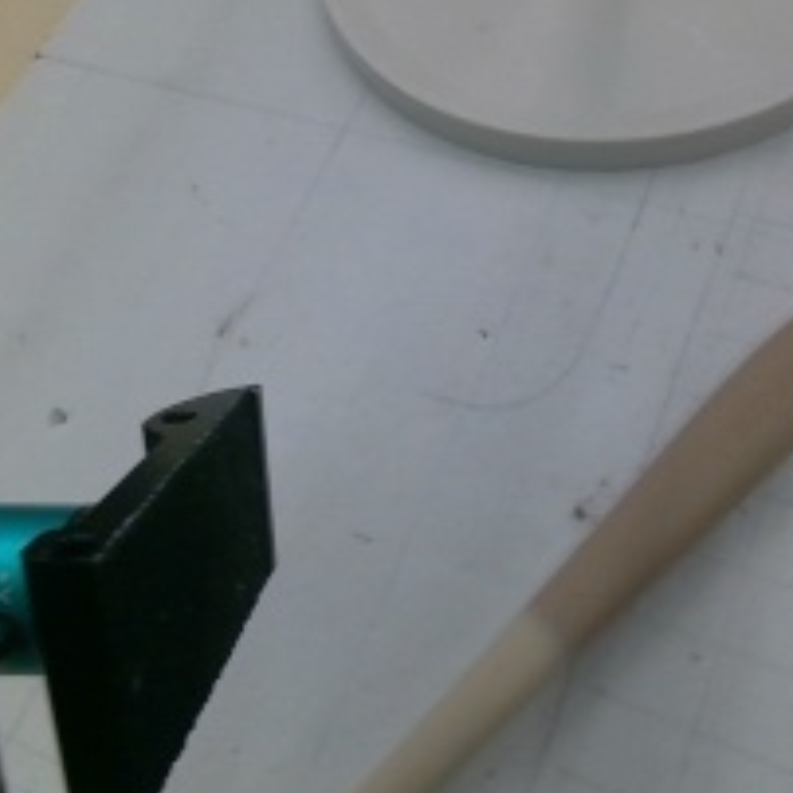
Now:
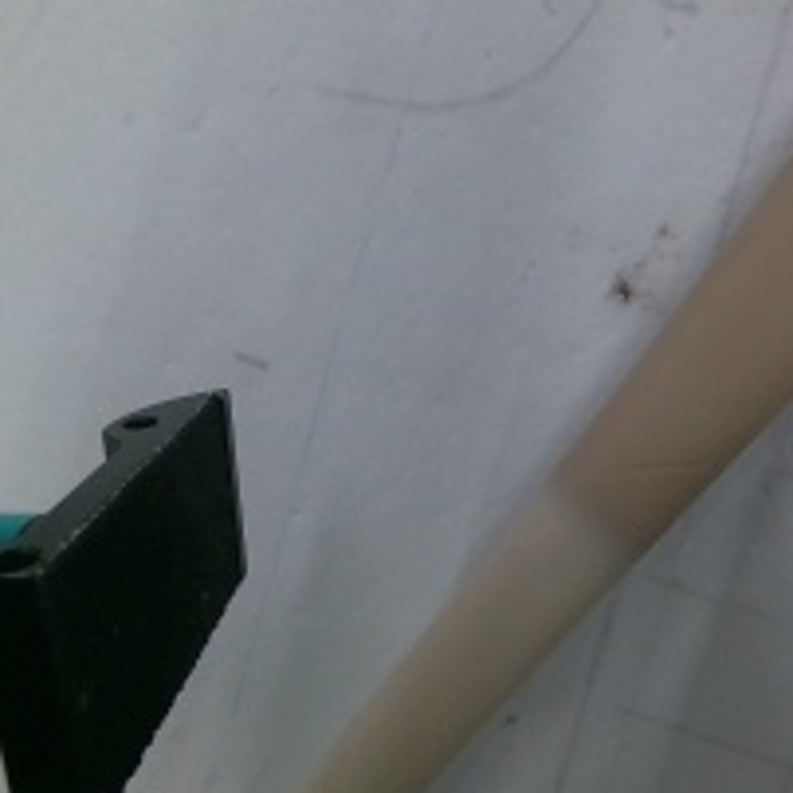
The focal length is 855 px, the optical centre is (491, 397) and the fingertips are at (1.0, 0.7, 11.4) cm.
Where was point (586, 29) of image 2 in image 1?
[568, 375]
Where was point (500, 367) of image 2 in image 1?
[505, 551]
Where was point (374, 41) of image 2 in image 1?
[454, 371]
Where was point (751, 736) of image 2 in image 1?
out of view
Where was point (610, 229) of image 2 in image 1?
[574, 479]
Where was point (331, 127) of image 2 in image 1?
[425, 413]
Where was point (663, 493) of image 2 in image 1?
[589, 616]
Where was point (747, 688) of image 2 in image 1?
[641, 762]
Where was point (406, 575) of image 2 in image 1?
[436, 672]
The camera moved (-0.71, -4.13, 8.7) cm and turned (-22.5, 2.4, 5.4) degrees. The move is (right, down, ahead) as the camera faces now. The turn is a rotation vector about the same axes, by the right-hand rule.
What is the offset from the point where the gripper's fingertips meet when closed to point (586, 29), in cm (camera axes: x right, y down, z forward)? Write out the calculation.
Match in image 1: (568, 375)
Lens distortion: small
Without the rotation = (568, 375) rotated by (22.5, -2.4, -5.4) degrees = (518, 11)
Parallax in x = 518 - 586 = -68 px
Pixels from centre = 518 - 491 = 27 px
Depth = (focal length × move right - pixels from centre × move ahead) / parallax = (855 × (-0.71) - 27 × 8.7) / (-68) = (-607.05 - 234.9) / (-68) = -841.95 / (-68) = 12.4 cm
Right of the camera = (x - centre x) × depth / focal length = (586 - 491) × 12.4 / 855 = 1.4 cm
Down from the camera = (y - centre y) × depth / focal length = (29 - 397) × 12.4 / 855 = -5.3 cm
From the fingertips = (right, down, depth) - fingertips = (1.4, -5.3, 12.4) - (1.0, 0.7, 11.4) = (0.4, -6.0, 1.0) cm
If I closed now, would that point be between the fingertips? no
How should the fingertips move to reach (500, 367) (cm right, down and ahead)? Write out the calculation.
Match in image 1: (505, 551)
Lens distortion: small
Without the rotation = (505, 551) rotated by (22.5, -2.4, -5.4) degrees = (467, 211)
Parallax in y = 211 - 367 = -156 px
Pixels from centre = 211 - 397 = -186 px
Depth = (focal length × move down - pixels from centre × move ahead) / parallax = (855 × (-4.13) - (-186) × 8.7) / (-156) = (-3531.15 - (-1618.2)) / (-156) = -1912.95 / (-156) = 12.3 cm
Right of the camera = (x - centre x) × depth / focal length = (500 - 491) × 12.3 / 855 = 0.1 cm
Down from the camera = (y - centre y) × depth / focal length = (367 - 397) × 12.3 / 855 = -0.4 cm
From the fingertips = (right, down, depth) - fingertips = (0.1, -0.4, 12.3) - (1.0, 0.7, 11.4) = (-0.9, -1.1, 0.9) cm
If I closed now, would that point be between the fingertips? maybe
